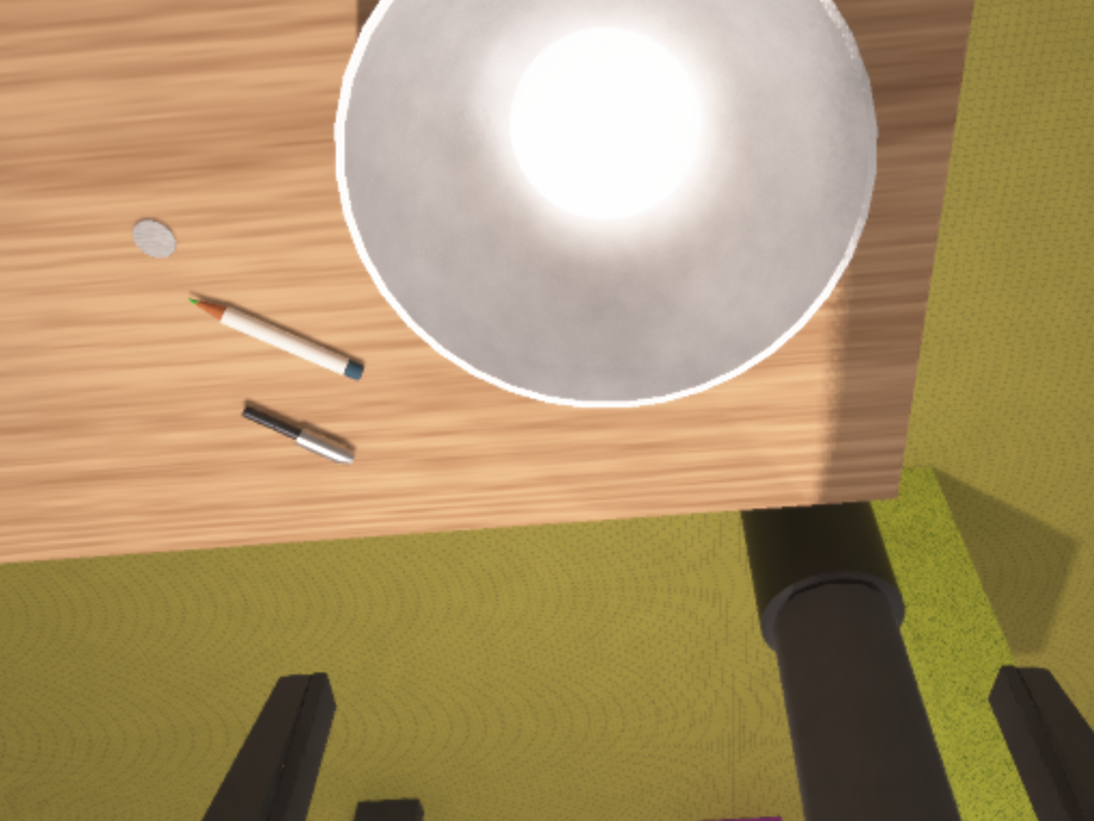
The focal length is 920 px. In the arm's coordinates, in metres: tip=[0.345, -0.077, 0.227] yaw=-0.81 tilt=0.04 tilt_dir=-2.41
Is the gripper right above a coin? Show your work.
Coin: at (153, 238)
Spot straight below the gripper: (622, 77)
Offset right in the image ≈ -0.213 m
Offset up in the image ≈ -0.070 m
Image right, in the arm's axes = (cos(yaw), sin(yaw)) = (cos(-0.81), sin(-0.81)) = (0.689, -0.724)
Image up, in the arm's axes = (-sin(yaw), cos(yaw)) = (0.724, 0.689)
Move = offset right × image right + offset up × image up = -0.213 × (0.689, -0.724) + (-0.070) × (0.724, 0.689) = (-0.197, 0.106) m
Target = tip + move = (0.345, -0.077) + (-0.197, 0.106) = (0.148, 0.029) m
Length of the move = √((-0.197)² + 0.106²) = 0.224 m
Lined up (within 0.02 m)? 0.224 ≥ 0.02, so no
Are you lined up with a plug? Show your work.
Plug: at (304, 438)
Spot straight below the gripper: (622, 77)
Offset right in the image ≈ -0.167 m
Offset up in the image ≈ -0.182 m
Image right, in the arm's axes = (cos(yaw), sin(yaw)) = (cos(-0.81), sin(-0.81)) = (0.689, -0.724)
Image up, in the arm's axes = (-sin(yaw), cos(yaw)) = (0.724, 0.689)
Move = offset right × image right + offset up × image up = -0.167 × (0.689, -0.724) + (-0.182) × (0.724, 0.689) = (-0.247, -0.004) m
Target = tip + move = (0.345, -0.077) + (-0.247, -0.004) = (0.098, -0.081) m
Length of the move = √((-0.247)² + (-0.004)²) = 0.247 m
Lined up (within 0.02 m)? 0.247 ≥ 0.02, so no
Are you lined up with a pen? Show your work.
Pen: at (283, 339)
Spot straight below the gripper: (622, 77)
Offset right in the image ≈ -0.164 m
Offset up in the image ≈ -0.121 m
Image right, in the arm's axes = (cos(yaw), sin(yaw)) = (cos(-0.81), sin(-0.81)) = (0.689, -0.724)
Image up, in the arm's axes = (-sin(yaw), cos(yaw)) = (0.724, 0.689)
Move = offset right × image right + offset up × image up = -0.164 × (0.689, -0.724) + (-0.121) × (0.724, 0.689) = (-0.201, 0.035) m
Target = tip + move = (0.345, -0.077) + (-0.201, 0.035) = (0.144, -0.042) m
Length of the move = √((-0.201)² + 0.035²) = 0.204 m
Lined up (within 0.02 m)? 0.204 ≥ 0.02, so no
